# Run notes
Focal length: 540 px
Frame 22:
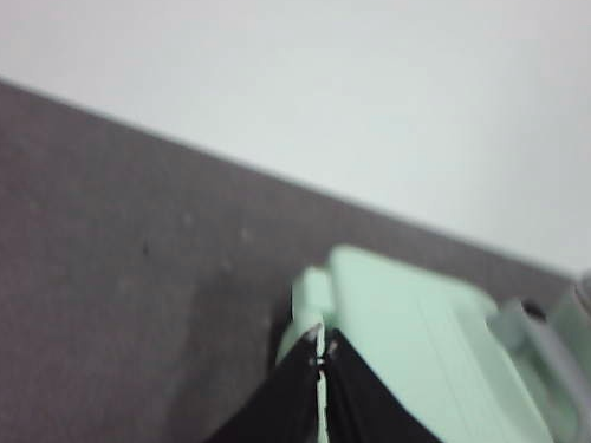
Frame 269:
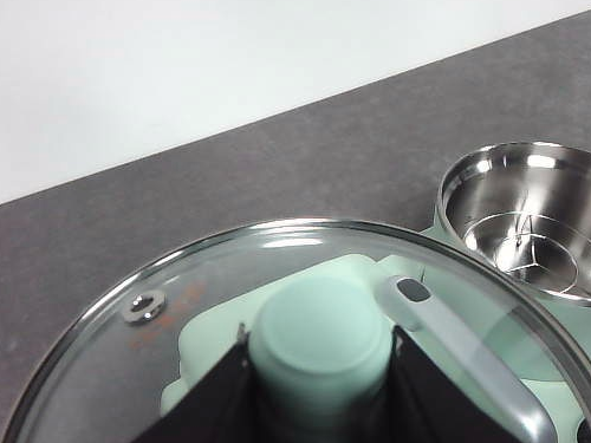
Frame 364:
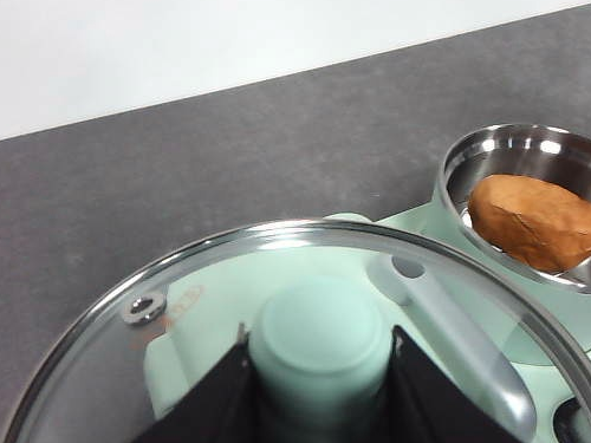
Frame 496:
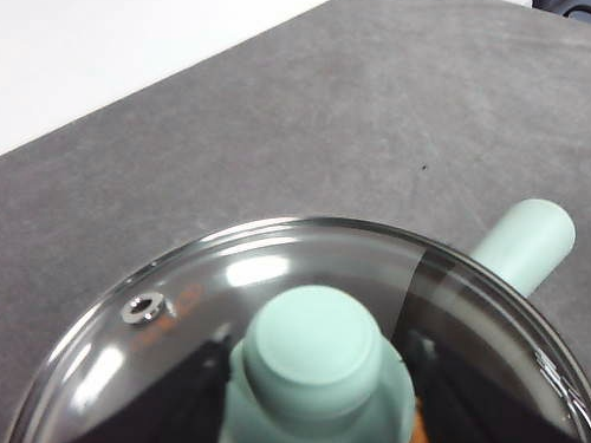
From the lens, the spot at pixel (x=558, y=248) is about 9 inches away.
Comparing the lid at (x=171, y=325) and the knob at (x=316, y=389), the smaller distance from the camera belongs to the knob.
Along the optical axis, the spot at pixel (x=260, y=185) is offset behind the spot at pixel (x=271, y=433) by 13 inches.
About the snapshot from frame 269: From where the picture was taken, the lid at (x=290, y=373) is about 4 inches away.
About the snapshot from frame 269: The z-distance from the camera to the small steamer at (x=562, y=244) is 16 inches.
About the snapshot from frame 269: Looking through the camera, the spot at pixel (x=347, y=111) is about 28 inches away.
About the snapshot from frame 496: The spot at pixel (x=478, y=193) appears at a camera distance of 17 inches.
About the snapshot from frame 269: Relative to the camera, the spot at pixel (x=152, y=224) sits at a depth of 23 inches.
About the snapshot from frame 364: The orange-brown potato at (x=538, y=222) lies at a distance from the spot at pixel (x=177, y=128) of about 17 inches.
